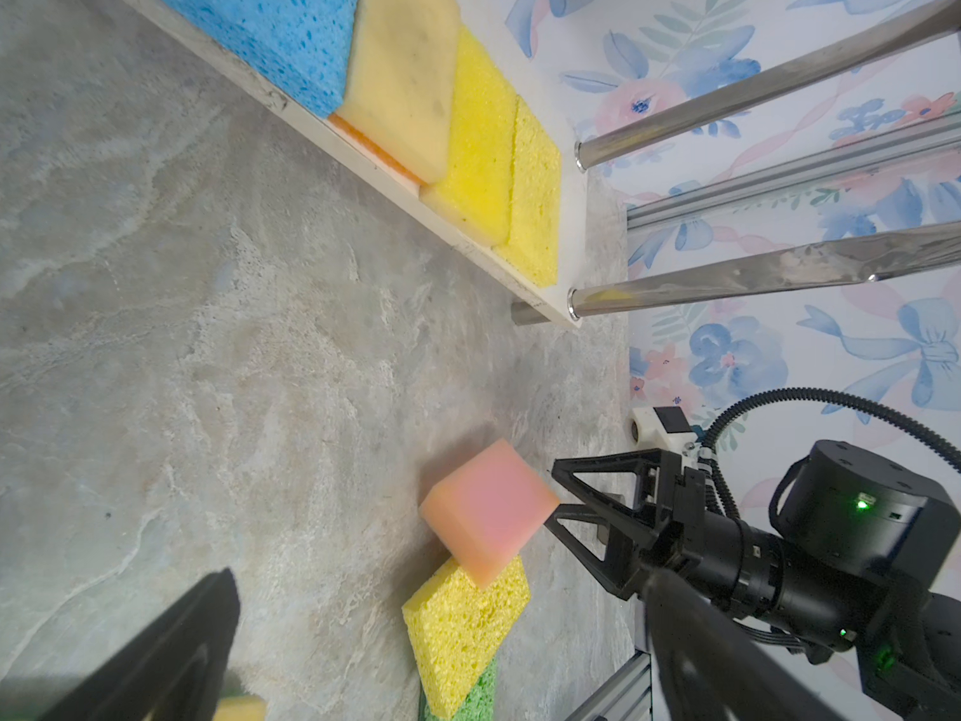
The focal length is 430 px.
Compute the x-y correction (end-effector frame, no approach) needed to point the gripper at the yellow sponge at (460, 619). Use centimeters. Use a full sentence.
The alignment correction needed for the yellow sponge at (460, 619) in the gripper's frame is 1.7 centimetres right and 20.9 centimetres down.

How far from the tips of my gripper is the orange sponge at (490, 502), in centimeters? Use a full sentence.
From the end effector fingertips to the orange sponge at (490, 502) it is 24.3 centimetres.

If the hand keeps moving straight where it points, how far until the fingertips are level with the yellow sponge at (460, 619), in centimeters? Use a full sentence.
In the gripper's forward direction, the gap from the tips to the yellow sponge at (460, 619) measures 13.1 centimetres.

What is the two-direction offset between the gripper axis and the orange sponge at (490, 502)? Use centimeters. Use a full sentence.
In the tool frame, pointing the fingers straight at the orange sponge at (490, 502) calls for a shift of 4.1 centimetres right and 15.6 centimetres down.

